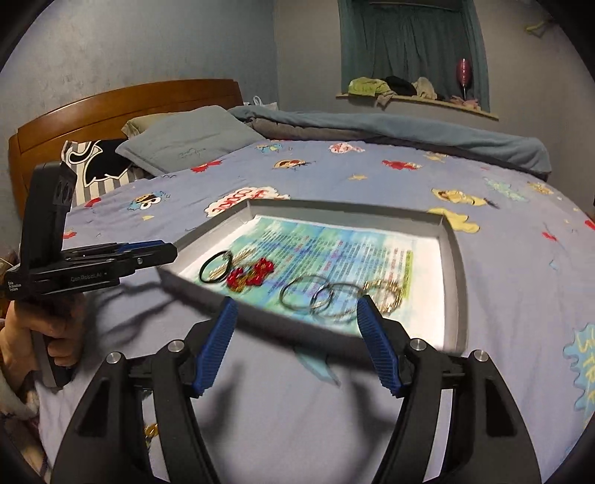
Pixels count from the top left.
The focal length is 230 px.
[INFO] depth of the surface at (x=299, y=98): 2.072m.
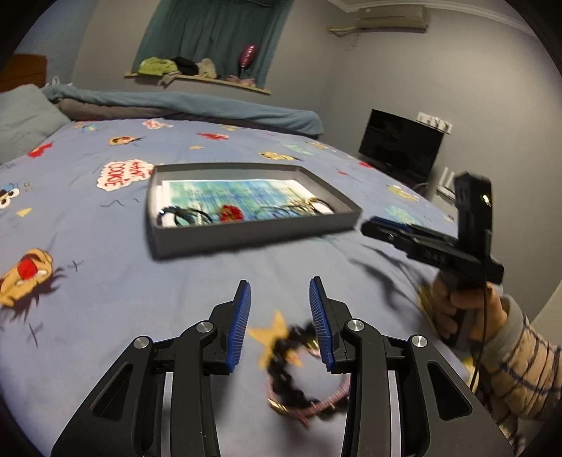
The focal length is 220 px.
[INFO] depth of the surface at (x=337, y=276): 0.225m.
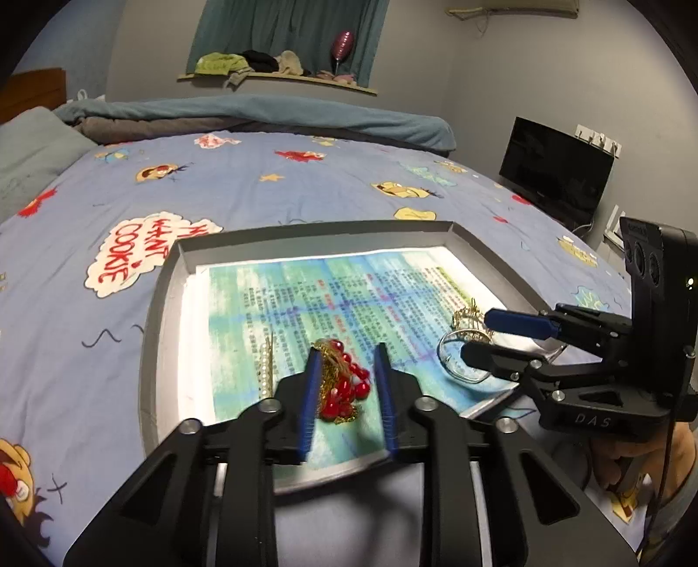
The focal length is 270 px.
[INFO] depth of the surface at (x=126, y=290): 0.166m.
